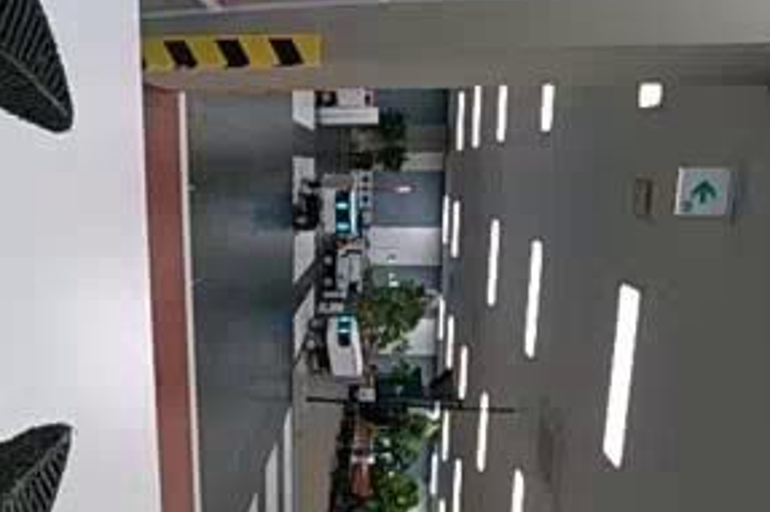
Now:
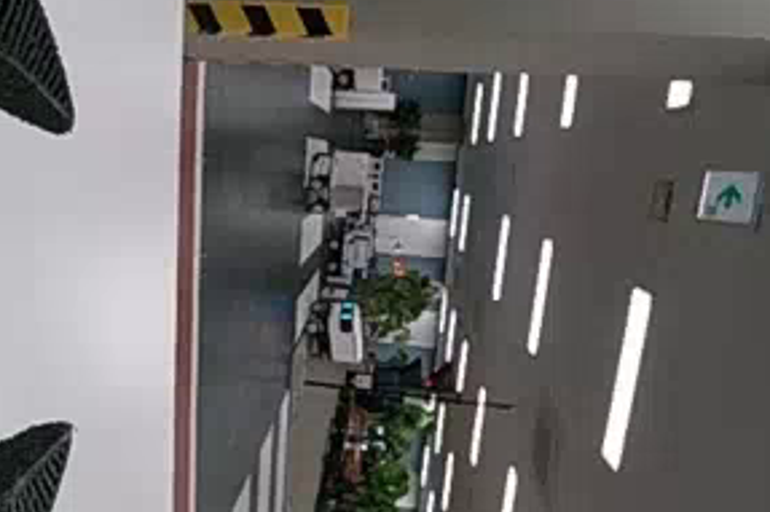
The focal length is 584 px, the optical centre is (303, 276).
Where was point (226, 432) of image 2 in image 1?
[230, 454]
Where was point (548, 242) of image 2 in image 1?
[538, 244]
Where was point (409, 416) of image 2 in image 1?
[414, 427]
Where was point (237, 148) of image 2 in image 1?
[224, 173]
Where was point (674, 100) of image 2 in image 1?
[646, 101]
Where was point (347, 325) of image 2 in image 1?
[345, 339]
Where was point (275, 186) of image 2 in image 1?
[264, 206]
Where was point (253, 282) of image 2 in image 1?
[248, 303]
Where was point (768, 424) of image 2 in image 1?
[759, 412]
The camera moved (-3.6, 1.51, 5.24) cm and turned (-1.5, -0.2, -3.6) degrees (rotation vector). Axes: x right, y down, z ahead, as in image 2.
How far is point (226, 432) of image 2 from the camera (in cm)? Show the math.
In image 1: (230, 454)
Lens distortion: small
With the camera's turn undone = (230, 454) rotated by (1.5, 0.2, 3.6) degrees = (222, 433)
Parallax in x = 222 - 226 = -4 px, too small to triangulate
Depth ≈ 413.5 cm
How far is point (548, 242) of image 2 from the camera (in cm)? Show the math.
In image 1: (538, 244)
Lens distortion: small
With the camera's turn undone = (538, 244) rotated by (1.5, 0.2, 3.6) degrees = (543, 244)
Parallax in x = 543 - 548 = -5 px, too small to triangulate
Depth ≈ 612.7 cm
